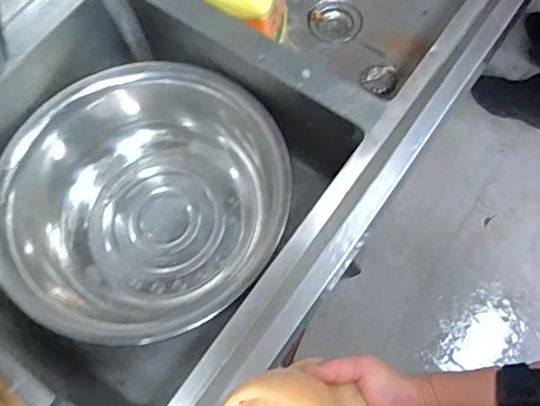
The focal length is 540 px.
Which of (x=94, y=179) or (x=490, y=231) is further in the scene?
(x=490, y=231)

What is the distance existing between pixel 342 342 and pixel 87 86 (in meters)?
0.89

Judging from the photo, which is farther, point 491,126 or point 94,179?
point 491,126

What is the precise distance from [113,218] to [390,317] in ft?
2.63

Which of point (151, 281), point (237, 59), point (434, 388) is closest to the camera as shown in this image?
point (434, 388)

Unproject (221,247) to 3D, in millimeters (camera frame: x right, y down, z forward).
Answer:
(-86, 81, 1002)

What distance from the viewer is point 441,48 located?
816 millimetres

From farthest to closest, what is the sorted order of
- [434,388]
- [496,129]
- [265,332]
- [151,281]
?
[496,129], [151,281], [265,332], [434,388]

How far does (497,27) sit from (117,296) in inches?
30.46

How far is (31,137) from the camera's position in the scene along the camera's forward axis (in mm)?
898

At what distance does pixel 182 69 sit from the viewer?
94.8 cm

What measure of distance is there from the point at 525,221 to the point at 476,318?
322 mm

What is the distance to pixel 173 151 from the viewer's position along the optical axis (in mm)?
1044

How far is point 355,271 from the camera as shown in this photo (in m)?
1.49

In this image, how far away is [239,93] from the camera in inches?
36.07

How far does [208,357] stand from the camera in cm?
68.7

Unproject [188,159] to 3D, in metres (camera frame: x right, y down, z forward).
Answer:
(-0.154, -0.084, 1.054)

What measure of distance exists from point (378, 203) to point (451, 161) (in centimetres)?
97.9

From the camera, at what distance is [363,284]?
1.49 m

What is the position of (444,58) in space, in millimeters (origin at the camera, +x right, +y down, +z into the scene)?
(265, -220, 805)

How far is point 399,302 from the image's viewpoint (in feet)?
4.83

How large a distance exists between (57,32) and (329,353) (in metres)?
0.97

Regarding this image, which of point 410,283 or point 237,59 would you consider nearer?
point 237,59
